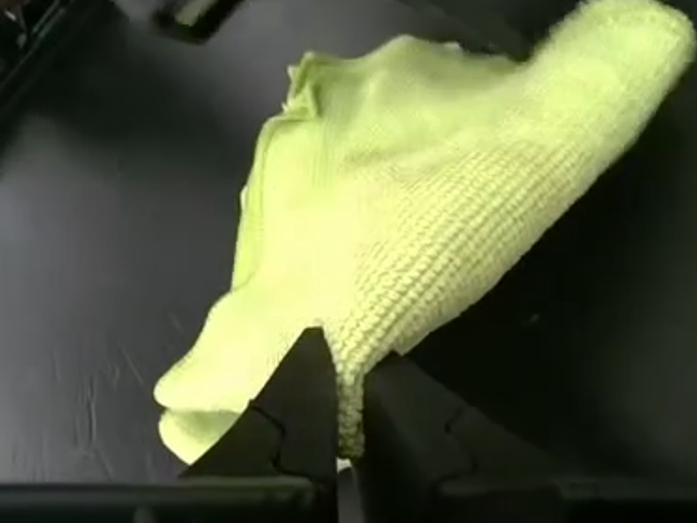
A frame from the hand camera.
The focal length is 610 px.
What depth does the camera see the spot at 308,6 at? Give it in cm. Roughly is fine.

It's roughly 26cm from the lens.

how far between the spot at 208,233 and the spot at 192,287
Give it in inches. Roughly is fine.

It comes to 1in.

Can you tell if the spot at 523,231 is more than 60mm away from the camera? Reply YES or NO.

YES.

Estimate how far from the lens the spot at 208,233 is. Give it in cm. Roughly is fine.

The depth is 25cm.

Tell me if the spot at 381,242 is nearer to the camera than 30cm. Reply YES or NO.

YES.

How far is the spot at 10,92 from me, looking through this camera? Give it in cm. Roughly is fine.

Approximately 38cm.

